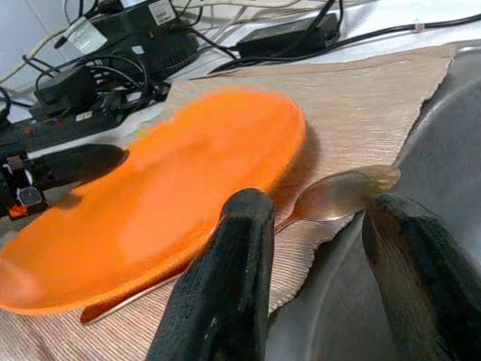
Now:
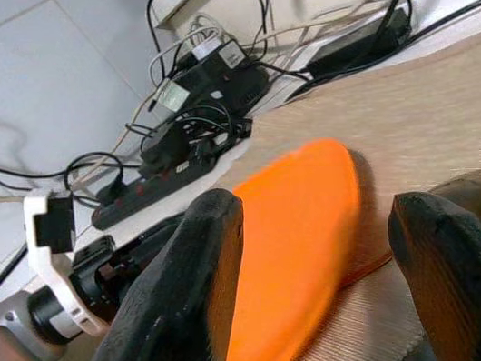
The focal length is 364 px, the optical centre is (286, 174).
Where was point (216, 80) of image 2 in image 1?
[140, 34]
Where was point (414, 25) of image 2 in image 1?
[342, 33]
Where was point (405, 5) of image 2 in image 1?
[337, 11]
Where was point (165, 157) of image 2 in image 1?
[65, 102]
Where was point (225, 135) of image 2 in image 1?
[139, 93]
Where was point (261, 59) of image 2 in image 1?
[193, 26]
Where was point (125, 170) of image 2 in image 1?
[13, 107]
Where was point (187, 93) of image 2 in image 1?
[104, 39]
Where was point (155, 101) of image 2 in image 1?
[65, 38]
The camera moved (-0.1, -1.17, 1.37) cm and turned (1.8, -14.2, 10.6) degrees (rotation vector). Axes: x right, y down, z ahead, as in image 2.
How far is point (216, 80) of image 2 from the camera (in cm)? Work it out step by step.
Same point in image 1: (140, 34)
Lens distortion: small
With the camera's turn undone = (140, 34) rotated by (-1.8, 14.2, -10.6) degrees = (218, 75)
Parallax in y = 75 - 80 = -5 px, too small to triangulate
Estimated depth ≈ 63.3 cm
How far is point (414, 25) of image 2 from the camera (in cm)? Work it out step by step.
Same point in image 1: (342, 33)
Lens distortion: small
With the camera's turn undone = (342, 33) rotated by (-1.8, 14.2, -10.6) degrees = (410, 21)
Parallax in x = 410 - 414 = -4 px, too small to triangulate
Estimated depth ≈ 44.2 cm
